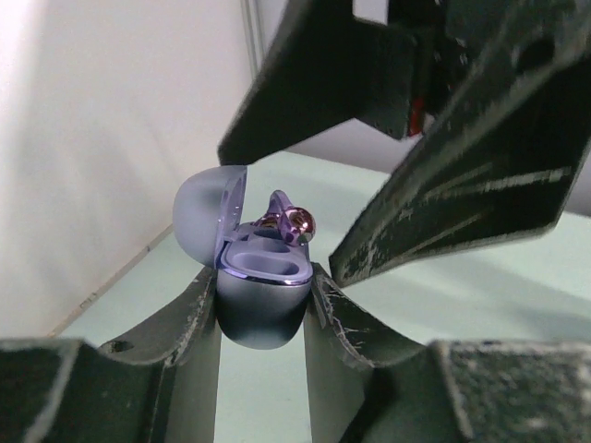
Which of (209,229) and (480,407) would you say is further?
(209,229)

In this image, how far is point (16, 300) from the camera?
53.8 cm

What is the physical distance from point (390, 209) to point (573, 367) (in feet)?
0.28

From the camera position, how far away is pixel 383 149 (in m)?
0.86

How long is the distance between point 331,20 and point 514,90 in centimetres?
10.0

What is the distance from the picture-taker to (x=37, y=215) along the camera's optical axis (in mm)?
535

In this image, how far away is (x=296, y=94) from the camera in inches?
7.37

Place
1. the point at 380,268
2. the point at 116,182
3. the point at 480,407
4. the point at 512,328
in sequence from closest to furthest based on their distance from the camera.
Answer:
1. the point at 480,407
2. the point at 380,268
3. the point at 512,328
4. the point at 116,182

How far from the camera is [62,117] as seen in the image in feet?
1.75

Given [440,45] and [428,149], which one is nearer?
[428,149]

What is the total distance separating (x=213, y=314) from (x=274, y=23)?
82.5 cm

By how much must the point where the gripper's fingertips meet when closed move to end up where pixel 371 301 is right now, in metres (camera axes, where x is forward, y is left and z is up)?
(0.449, -0.123, -0.099)

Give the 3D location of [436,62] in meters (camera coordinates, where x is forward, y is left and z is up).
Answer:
(0.173, -0.060, 0.068)

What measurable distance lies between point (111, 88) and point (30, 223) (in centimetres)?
23.3

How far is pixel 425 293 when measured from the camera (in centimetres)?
60.1

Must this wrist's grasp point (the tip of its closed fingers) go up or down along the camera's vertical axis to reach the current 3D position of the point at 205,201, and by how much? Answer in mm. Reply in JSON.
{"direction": "up", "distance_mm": 25}

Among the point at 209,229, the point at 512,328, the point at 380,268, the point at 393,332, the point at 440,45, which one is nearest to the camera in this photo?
the point at 393,332

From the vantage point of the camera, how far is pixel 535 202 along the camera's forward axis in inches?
5.35

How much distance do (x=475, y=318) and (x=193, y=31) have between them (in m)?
0.66

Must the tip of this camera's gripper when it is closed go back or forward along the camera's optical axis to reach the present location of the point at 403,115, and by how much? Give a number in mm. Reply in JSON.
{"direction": "forward", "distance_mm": 36}

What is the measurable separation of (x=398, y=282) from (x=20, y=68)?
59.4 cm

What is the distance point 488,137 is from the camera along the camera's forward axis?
0.12 metres

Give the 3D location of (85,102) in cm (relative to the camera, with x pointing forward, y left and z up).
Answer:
(55.9, 30.6, 17.3)

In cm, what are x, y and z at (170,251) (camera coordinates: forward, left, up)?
(71.1, 22.8, -5.5)

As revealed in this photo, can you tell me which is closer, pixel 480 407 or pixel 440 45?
pixel 480 407

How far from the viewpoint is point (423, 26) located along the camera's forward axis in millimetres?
168

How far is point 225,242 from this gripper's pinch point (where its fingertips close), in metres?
0.04
